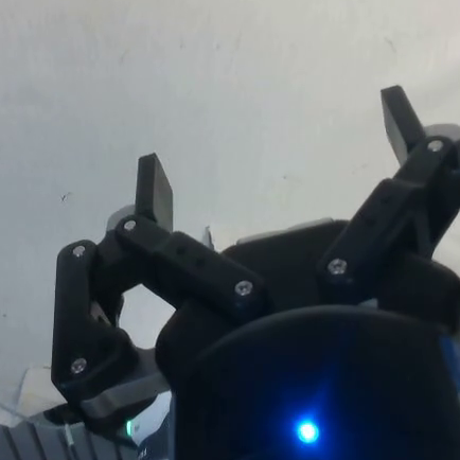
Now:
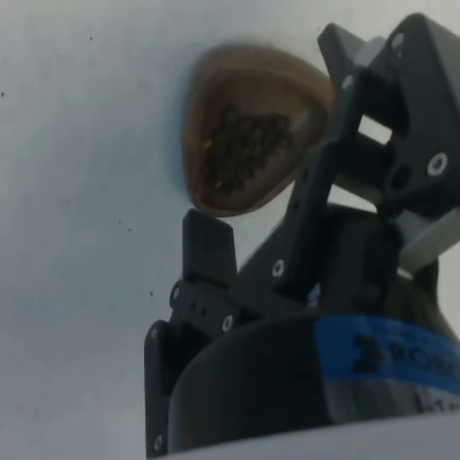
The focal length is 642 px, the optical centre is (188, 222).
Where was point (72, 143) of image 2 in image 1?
out of view
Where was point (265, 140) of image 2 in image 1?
out of view
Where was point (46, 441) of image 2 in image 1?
[121, 88]
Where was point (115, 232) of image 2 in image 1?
out of view
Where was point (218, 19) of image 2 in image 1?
out of view
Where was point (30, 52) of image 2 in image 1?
out of view
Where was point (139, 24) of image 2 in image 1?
out of view
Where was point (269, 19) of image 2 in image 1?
out of view
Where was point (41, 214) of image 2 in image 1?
out of view
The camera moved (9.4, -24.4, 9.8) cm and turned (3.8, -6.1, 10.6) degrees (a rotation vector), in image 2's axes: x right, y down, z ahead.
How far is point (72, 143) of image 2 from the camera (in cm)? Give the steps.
In image 1: out of view, so can't triangulate
Estimated depth ≈ 33.6 cm
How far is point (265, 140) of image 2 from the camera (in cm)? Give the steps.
In image 1: out of view, so can't triangulate
Estimated depth ≈ 33.2 cm
